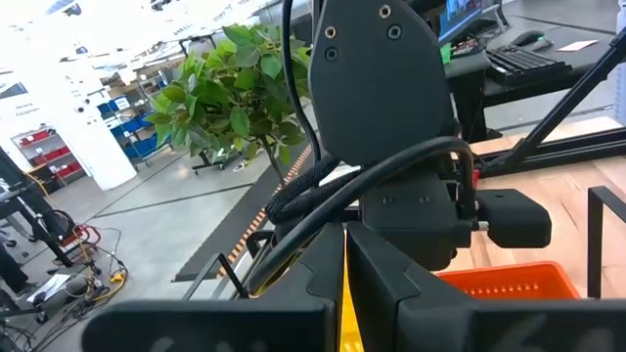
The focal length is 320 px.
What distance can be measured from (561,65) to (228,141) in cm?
89.8

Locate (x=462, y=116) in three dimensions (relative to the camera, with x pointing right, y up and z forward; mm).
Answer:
(478, 203, 1030)

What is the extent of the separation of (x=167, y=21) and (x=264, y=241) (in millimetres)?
5293

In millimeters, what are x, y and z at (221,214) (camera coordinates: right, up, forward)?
(-887, -336, 2981)

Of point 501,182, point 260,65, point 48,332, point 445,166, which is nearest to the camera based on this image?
point 445,166

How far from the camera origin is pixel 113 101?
4.781 meters

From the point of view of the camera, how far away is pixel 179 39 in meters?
4.904

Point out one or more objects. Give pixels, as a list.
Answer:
- thin slit (342,303)

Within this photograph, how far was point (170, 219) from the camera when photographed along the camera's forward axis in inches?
130.84

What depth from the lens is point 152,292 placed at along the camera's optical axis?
87.92 inches

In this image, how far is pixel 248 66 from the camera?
37.0cm

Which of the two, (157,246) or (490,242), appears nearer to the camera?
(490,242)

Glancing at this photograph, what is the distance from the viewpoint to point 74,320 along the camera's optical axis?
224.4 centimetres

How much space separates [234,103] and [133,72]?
537.0 centimetres

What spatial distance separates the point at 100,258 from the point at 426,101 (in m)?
3.644

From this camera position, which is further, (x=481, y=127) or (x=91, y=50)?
(x=91, y=50)

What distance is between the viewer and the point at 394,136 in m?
0.136

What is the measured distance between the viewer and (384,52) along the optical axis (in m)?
0.130
